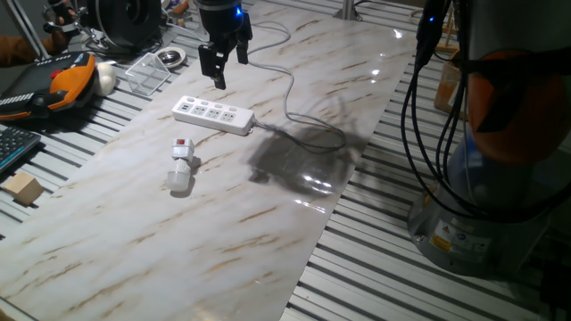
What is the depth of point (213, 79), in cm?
79.4
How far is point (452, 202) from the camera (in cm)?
68.7
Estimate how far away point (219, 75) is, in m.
0.787
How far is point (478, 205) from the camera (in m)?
0.659
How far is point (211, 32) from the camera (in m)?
0.734
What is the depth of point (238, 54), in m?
0.856
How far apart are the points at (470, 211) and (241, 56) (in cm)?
52.9
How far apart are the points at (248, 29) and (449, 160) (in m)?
0.456
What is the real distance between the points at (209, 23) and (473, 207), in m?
0.543
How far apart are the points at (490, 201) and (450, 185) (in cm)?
6.6
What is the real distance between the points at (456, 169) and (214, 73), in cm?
45.8
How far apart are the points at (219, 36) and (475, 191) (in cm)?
51.2
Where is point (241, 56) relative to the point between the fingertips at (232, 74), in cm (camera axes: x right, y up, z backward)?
1.7, 4.0, -1.2
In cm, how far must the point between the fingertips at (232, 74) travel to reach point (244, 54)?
4.8
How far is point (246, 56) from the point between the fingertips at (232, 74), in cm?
4.9
